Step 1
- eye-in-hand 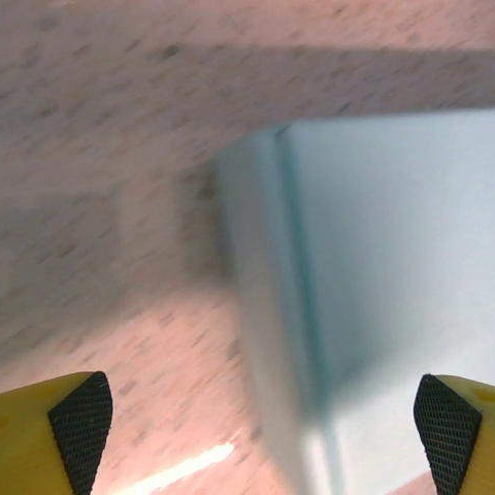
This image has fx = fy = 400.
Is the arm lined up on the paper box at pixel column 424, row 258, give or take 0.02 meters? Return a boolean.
False

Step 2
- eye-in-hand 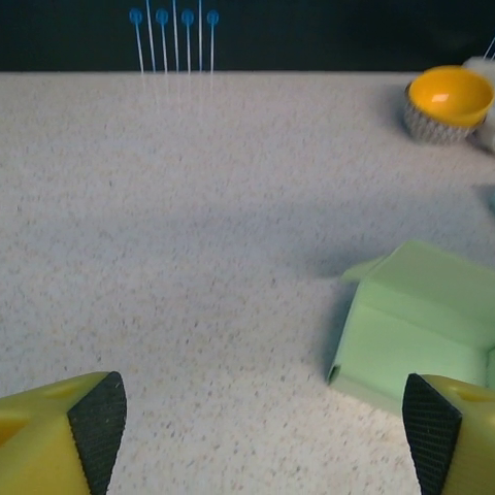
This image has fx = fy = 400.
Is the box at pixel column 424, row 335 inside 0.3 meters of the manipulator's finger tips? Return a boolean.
False

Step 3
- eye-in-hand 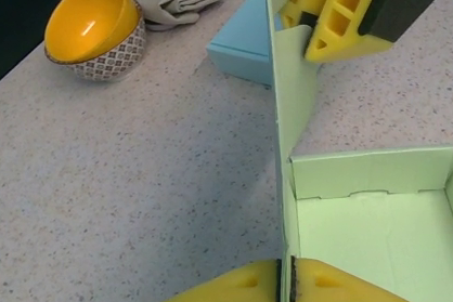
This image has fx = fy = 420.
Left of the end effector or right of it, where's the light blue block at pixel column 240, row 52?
left

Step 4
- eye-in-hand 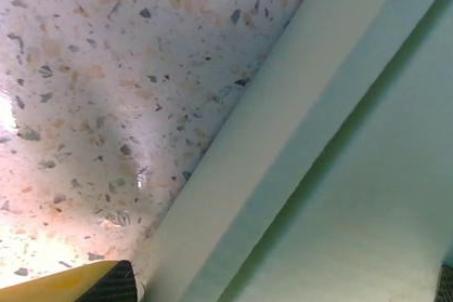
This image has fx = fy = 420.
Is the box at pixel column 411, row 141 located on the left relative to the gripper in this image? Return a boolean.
False

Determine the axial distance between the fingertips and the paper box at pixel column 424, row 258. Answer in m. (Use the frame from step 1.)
0.031

